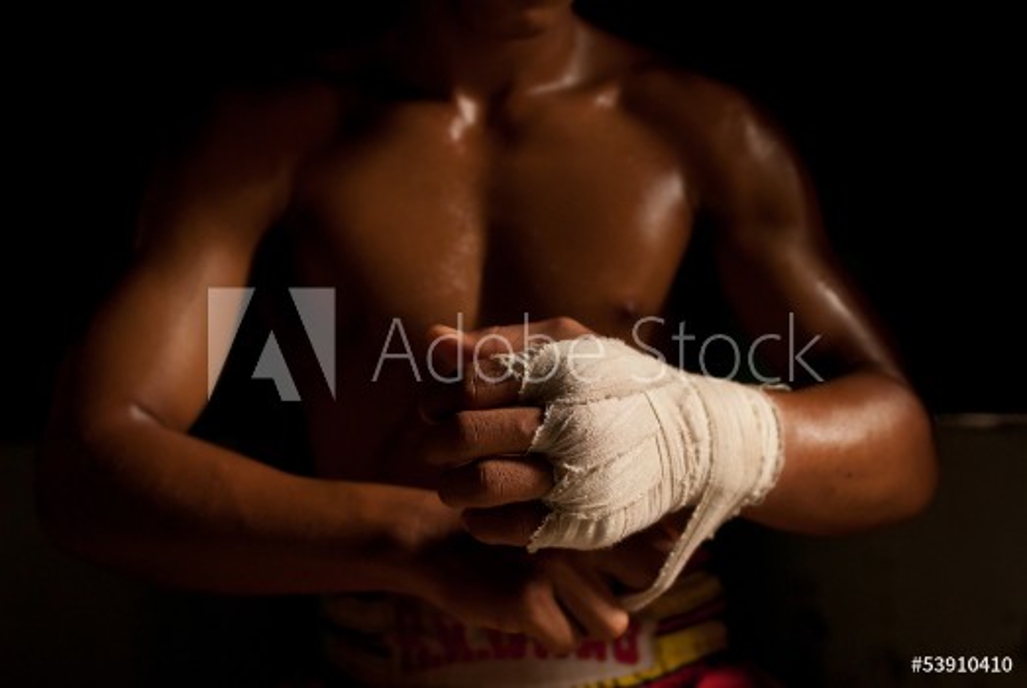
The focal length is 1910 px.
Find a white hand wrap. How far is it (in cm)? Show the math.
Position in the image: (643, 447)
Edges: (499, 358), (766, 492)
Size in the image = sqrt((766 - 499)^2 + (492 - 358)^2) = 299 px
True size ≈ 16.0 cm
Distance from the camera = focal length * true size / size in the image = 1910 * 16.0 / 299 = 102.2 cm
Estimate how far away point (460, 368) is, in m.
1.022
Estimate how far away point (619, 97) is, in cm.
126.0
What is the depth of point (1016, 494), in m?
1.239
